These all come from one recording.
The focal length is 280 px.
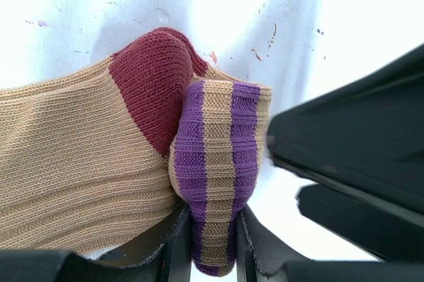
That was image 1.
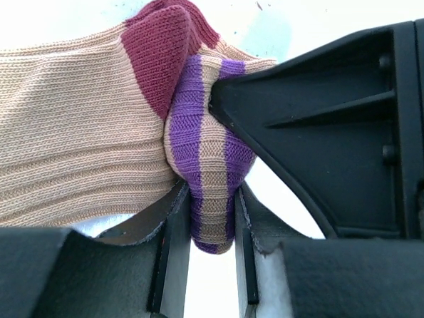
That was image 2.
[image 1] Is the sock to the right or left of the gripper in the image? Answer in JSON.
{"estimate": "left"}
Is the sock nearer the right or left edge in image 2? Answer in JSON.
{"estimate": "left"}
